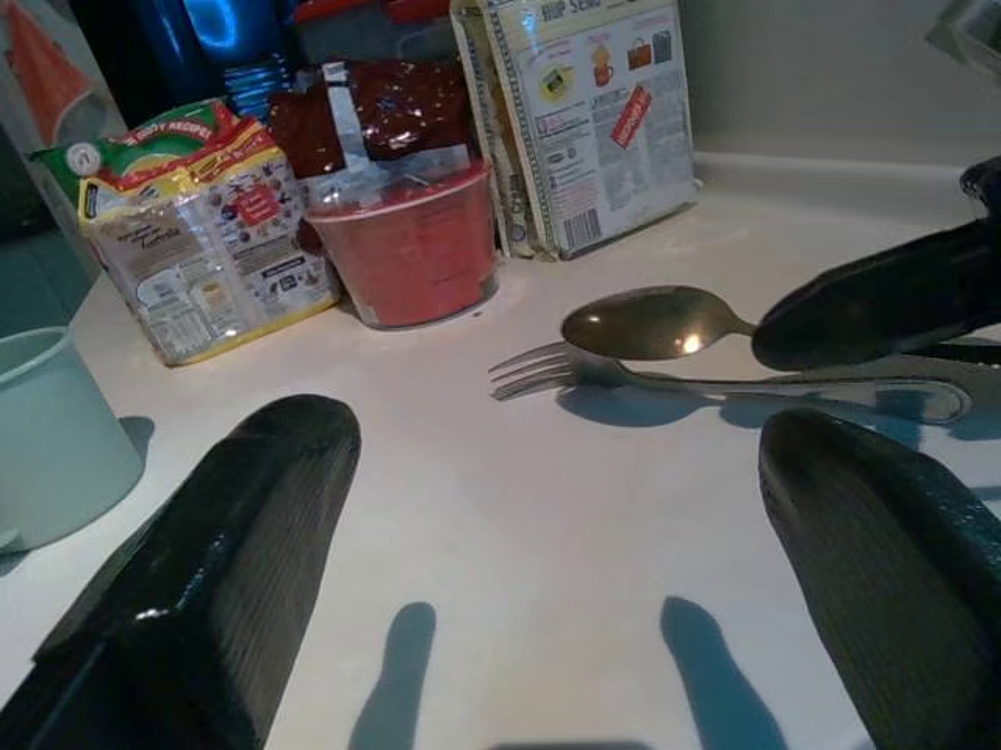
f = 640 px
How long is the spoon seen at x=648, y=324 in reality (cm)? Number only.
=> 6.8
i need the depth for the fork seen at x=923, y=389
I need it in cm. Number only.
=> 21.9
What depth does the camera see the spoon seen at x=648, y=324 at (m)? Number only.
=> 0.234
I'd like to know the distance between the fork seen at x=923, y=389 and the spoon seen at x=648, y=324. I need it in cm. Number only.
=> 9.6
